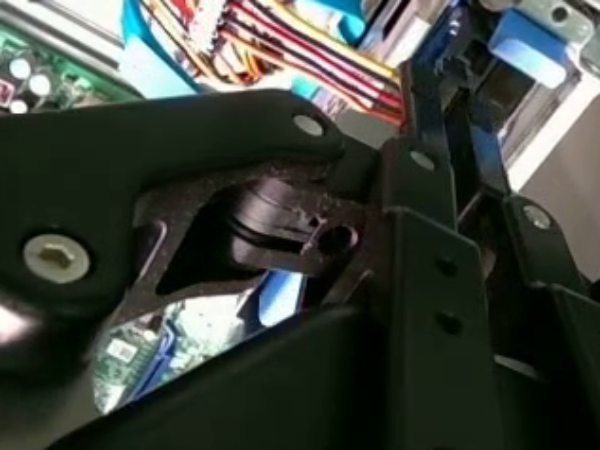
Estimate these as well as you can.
Is the spot at pixel x=549, y=201 nearer to the point the photo was taken from than the spot at pixel x=428, y=292? Answer yes or no. Answer: No
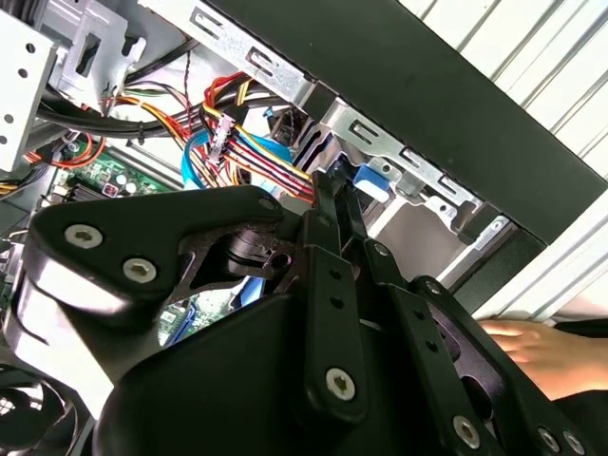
Is the spot at pixel x=559, y=55 nearer to the point the photo was taken from than the spot at pixel x=265, y=393? Answer yes or no. Answer: No
